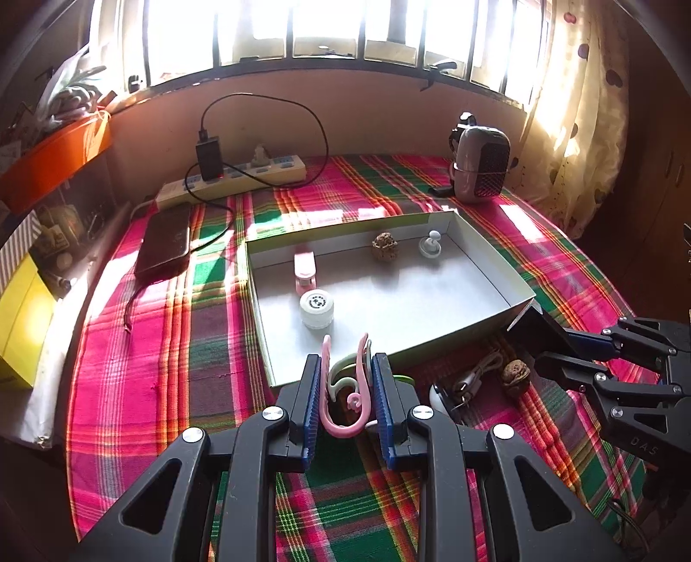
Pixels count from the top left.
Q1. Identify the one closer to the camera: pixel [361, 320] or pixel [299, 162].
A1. Pixel [361, 320]

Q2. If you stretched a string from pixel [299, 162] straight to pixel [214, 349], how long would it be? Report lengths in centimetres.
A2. 34.3 cm

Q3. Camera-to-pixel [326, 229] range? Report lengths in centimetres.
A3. 25.4 cm

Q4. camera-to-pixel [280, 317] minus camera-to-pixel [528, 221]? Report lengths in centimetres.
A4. -16.8 cm

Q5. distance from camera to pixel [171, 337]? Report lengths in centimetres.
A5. 19.8 cm

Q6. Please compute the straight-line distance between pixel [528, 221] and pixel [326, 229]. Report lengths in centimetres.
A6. 37.8 cm

